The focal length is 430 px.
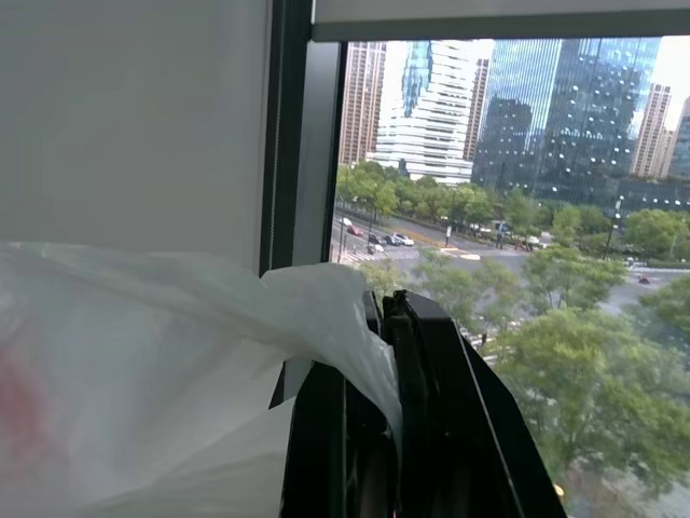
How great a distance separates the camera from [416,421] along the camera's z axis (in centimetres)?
6.4

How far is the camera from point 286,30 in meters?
0.68

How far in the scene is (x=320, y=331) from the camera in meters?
0.08

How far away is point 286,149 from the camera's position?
742mm

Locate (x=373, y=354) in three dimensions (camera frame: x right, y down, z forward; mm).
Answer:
(6, 16, 72)

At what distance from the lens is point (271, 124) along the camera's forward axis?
73.1 cm

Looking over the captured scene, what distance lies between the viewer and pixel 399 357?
0.07 m

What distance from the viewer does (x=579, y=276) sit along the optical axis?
67.1 centimetres

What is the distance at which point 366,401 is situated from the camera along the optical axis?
0.217ft

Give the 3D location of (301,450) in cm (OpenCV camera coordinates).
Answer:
(-0.5, 2.6, 5.8)

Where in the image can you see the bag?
(163, 357)
